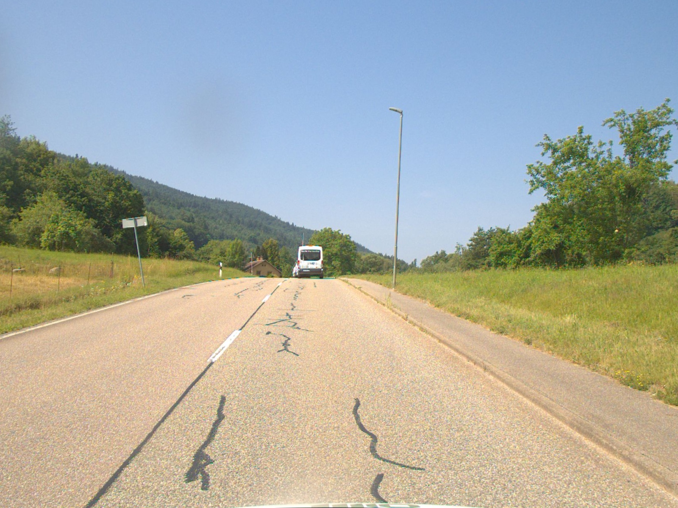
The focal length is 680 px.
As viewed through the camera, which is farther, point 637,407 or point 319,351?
point 319,351

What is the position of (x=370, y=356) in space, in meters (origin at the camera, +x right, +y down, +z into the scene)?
(0.47, 1.47, 10.37)

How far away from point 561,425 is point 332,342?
5.96 metres

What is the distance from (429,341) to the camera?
40.1 feet

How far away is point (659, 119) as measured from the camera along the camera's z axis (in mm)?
26986

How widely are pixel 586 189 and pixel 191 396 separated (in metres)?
24.7

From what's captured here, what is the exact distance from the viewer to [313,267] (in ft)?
173

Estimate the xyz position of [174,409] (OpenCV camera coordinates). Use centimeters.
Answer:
(-156, 140, 647)

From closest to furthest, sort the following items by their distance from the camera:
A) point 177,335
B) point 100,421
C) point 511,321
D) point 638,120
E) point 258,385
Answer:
point 100,421 < point 258,385 < point 177,335 < point 511,321 < point 638,120

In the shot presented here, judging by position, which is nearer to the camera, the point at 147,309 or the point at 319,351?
the point at 319,351

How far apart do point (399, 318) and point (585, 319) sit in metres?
5.72

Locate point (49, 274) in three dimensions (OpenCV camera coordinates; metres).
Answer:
(-12.57, 0.86, 29.51)

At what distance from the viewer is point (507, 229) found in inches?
2210

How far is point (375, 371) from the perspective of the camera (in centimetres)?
904

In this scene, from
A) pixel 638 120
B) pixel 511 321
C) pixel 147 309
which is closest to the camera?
pixel 511 321

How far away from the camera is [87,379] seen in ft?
26.3

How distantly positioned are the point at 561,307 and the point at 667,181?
1414 cm

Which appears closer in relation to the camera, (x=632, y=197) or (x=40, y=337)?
(x=40, y=337)

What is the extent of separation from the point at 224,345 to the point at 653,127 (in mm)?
22521

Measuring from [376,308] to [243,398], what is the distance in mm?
12571

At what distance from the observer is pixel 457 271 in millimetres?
30299

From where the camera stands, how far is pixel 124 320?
1473 centimetres

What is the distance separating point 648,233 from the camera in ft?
91.0
